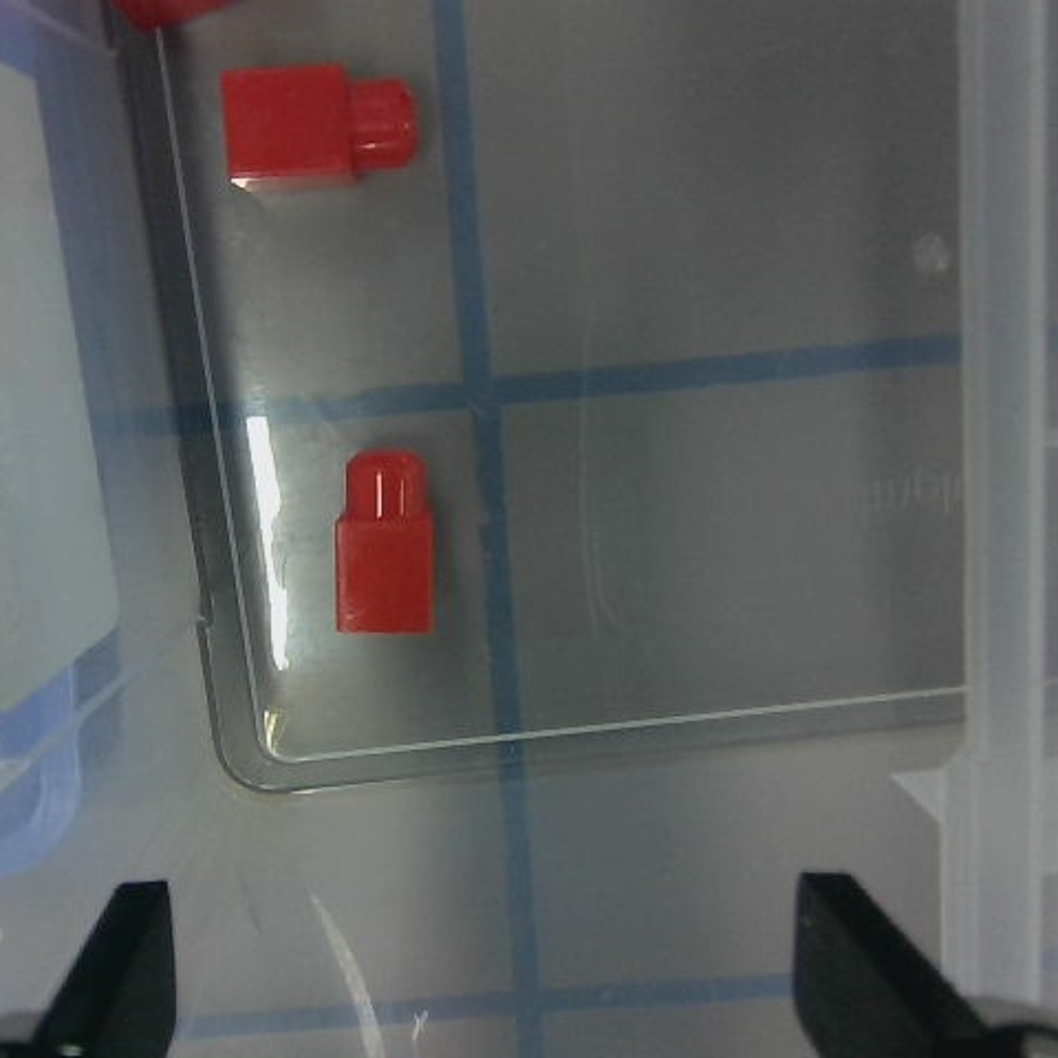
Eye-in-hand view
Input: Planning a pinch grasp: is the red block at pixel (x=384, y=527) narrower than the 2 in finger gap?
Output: yes
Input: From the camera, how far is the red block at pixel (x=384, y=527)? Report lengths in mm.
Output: 322
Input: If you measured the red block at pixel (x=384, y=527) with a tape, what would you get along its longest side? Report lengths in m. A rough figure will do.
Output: 0.06
